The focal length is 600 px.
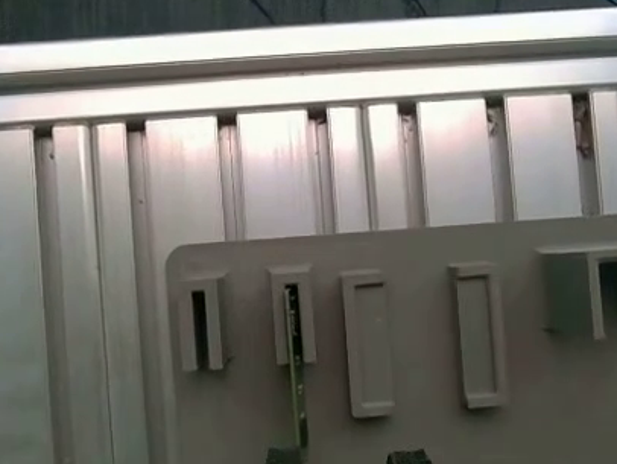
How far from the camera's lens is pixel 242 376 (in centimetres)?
25.1

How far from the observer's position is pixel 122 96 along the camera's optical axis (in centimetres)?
26.3

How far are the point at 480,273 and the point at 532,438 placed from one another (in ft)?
0.25

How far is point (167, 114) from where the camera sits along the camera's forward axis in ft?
0.87

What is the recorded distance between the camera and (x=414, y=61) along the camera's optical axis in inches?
10.95

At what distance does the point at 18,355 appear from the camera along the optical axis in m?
0.26

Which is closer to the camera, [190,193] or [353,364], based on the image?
[353,364]

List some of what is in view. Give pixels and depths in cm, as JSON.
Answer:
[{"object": "grey holder plate", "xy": [508, 448], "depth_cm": 25.4}]

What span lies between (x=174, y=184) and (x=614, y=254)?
0.18 m

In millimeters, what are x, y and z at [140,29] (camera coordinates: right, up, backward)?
(-308, 371, -1109)

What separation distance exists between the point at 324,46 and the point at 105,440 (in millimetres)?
195

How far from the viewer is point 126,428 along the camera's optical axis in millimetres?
256

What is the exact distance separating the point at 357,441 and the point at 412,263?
7.8cm

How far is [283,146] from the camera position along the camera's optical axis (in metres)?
0.27

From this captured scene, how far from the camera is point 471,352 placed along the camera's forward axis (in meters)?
0.25

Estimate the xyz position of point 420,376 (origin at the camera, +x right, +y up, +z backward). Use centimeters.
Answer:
(4.7, -6.1, -25.3)

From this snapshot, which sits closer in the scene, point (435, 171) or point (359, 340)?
point (359, 340)
